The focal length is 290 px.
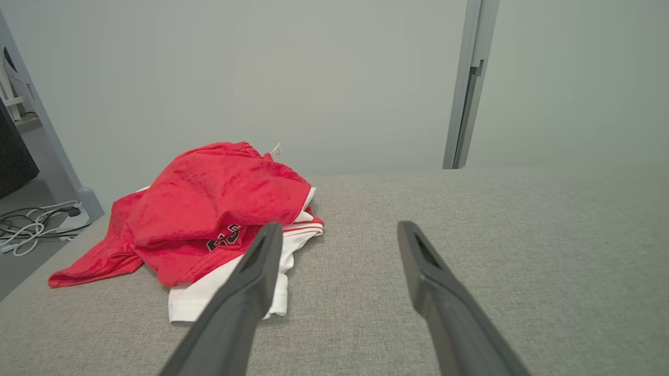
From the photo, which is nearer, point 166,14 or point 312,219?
point 312,219

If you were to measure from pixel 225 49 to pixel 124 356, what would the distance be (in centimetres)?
61.0

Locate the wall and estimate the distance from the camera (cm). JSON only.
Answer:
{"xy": [323, 72], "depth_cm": 65.9}

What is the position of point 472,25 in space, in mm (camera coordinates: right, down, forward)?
(294, -347, 619)

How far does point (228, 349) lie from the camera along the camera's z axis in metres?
0.06

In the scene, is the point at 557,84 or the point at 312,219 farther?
the point at 557,84

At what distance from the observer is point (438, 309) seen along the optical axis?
2.62 inches

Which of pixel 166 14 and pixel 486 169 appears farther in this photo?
pixel 166 14

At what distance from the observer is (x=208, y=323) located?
65 millimetres

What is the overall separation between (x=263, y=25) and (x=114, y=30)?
0.31 metres

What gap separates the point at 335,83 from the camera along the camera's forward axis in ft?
2.19

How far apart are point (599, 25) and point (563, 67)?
0.343ft

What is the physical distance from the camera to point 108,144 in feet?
2.40

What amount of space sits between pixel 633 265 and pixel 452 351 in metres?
0.30

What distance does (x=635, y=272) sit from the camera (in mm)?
224

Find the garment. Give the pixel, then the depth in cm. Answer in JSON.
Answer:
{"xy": [216, 203], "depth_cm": 26.6}

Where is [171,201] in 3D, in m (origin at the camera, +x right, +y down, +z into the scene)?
(-0.165, 0.014, 0.298)

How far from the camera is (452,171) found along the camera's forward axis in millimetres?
455

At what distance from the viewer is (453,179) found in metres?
0.42
